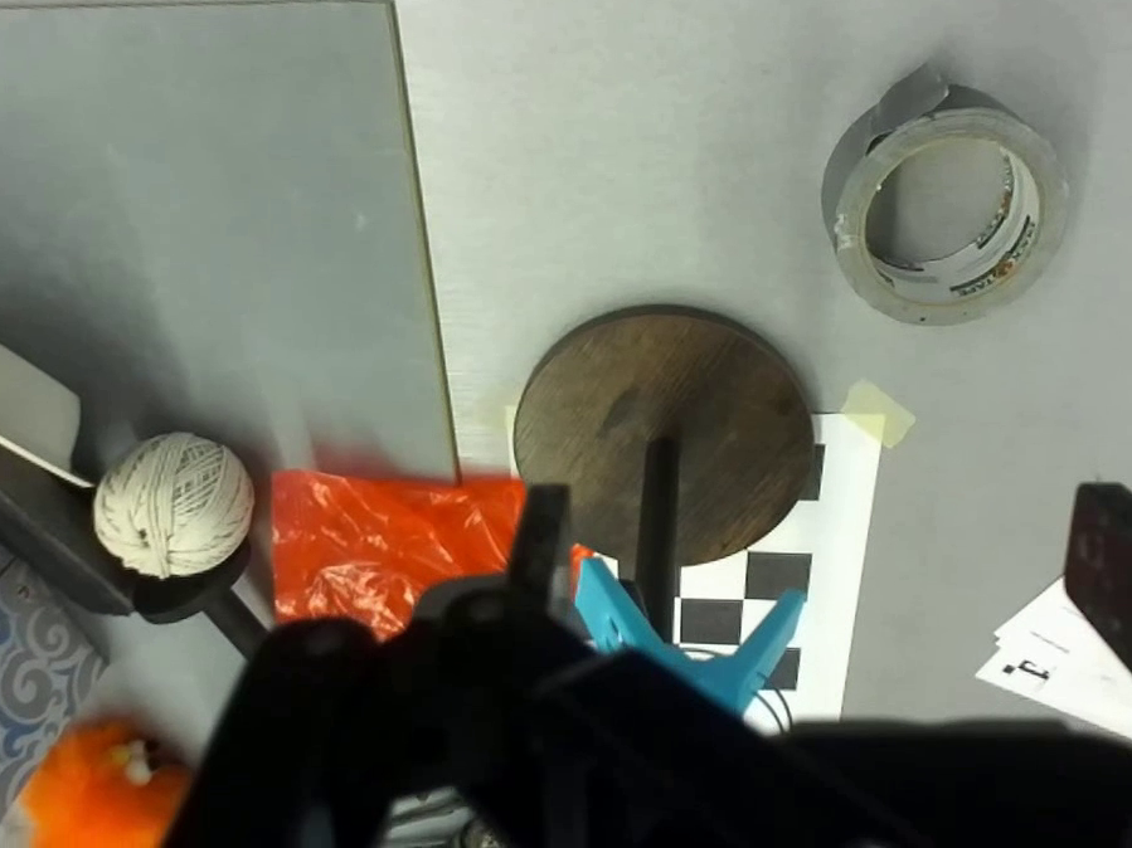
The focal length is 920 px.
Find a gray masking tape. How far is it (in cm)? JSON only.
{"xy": [932, 292], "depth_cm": 43.8}
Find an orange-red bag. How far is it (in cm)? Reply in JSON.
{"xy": [378, 537], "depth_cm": 54.5}
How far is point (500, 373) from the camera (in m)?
0.520
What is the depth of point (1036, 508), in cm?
54.2
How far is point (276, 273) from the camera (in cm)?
49.3
